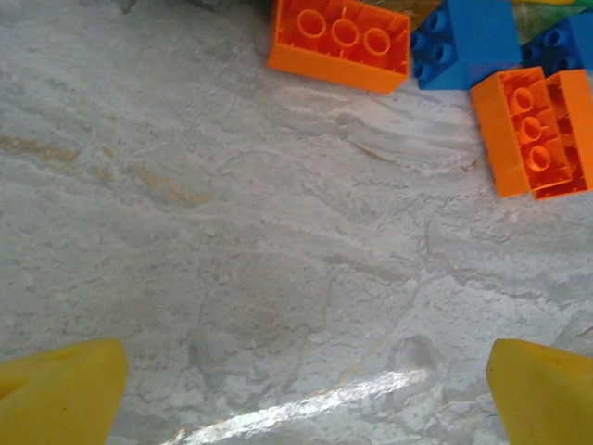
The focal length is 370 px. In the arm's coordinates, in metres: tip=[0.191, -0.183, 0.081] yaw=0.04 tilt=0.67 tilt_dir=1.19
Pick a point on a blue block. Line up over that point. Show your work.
Blue block: pixel (466, 41)
Where the gripper would land: (257, 327)
Error right in the image ≈ 0.089 m
Error up in the image ≈ 0.131 m
Image right, in the arm's axes = (cos(yaw), sin(yaw)) = (cos(0.04), sin(0.04)) = (0.999, 0.040)
Image up, in the arm's axes = (-sin(yaw), cos(yaw)) = (-0.040, 0.999)
Move = error right × image right + error up × image up = 0.089 × (0.999, 0.040) + 0.131 × (-0.040, 0.999) = (0.084, 0.134) m
Goal = tip + move = (0.191, -0.183) + (0.084, 0.134) = (0.275, -0.049) m
Distance to move = √(0.084² + 0.134²) = 0.158 m
Lined up already (within 0.02 m)? 0.158 ≥ 0.02, so no
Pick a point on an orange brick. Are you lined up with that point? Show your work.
Orange brick: pixel (345, 42)
Where the gripper would land: (257, 327)
Error right in the image ≈ 0.033 m
Error up in the image ≈ 0.128 m
Image right, in the arm's axes = (cos(yaw), sin(yaw)) = (cos(0.04), sin(0.04)) = (0.999, 0.040)
Image up, in the arm's axes = (-sin(yaw), cos(yaw)) = (-0.040, 0.999)
Move = error right × image right + error up × image up = 0.033 × (0.999, 0.040) + 0.128 × (-0.040, 0.999) = (0.028, 0.129) m
Goal = tip + move = (0.191, -0.183) + (0.028, 0.129) = (0.219, -0.054) m
Distance to move = √(0.028² + 0.129²) = 0.132 m
Lined up (within 0.02 m)? 0.132 ≥ 0.02, so no
